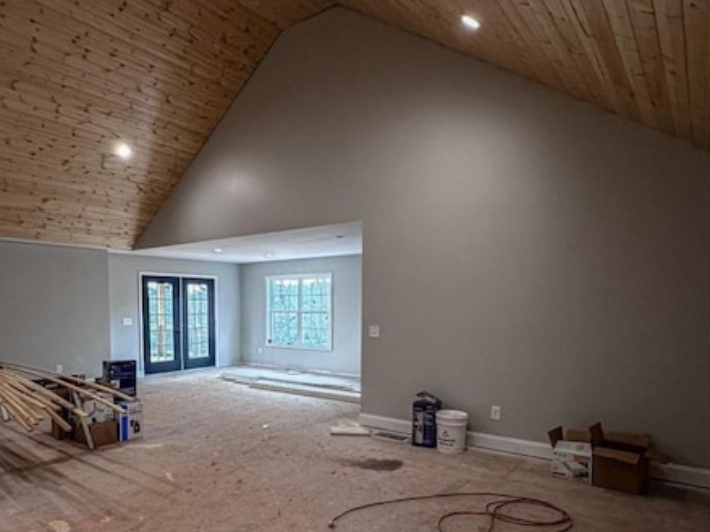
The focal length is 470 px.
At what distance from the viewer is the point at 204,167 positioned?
7.29 metres

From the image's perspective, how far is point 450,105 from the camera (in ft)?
15.5

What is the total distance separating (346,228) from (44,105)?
143 inches

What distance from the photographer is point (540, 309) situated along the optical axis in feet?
13.6

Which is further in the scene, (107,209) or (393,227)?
(107,209)

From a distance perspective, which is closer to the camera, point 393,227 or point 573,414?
point 573,414

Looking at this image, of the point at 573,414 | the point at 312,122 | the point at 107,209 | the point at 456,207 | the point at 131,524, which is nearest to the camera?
the point at 131,524

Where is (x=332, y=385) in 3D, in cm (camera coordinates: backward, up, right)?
(-761, -194, -33)

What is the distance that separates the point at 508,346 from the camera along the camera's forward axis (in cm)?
432

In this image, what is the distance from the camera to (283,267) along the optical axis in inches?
387

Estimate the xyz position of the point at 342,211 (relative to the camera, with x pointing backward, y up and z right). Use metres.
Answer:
(-5.54, 0.65, -0.12)

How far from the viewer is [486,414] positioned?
14.6 feet

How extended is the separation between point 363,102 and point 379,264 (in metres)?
1.87

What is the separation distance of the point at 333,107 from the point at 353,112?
1.05 feet

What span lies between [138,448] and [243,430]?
3.39ft

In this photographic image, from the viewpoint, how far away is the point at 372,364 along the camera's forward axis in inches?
209

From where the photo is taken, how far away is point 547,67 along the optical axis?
11.7 ft

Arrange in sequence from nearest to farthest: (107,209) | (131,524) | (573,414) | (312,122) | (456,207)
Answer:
(131,524), (573,414), (456,207), (312,122), (107,209)

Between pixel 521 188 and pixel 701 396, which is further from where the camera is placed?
pixel 521 188

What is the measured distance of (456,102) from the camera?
4681 millimetres

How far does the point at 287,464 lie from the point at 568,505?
238 cm

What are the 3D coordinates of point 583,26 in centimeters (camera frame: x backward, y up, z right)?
(-249, 133, 127)

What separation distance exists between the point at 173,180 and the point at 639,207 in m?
6.61
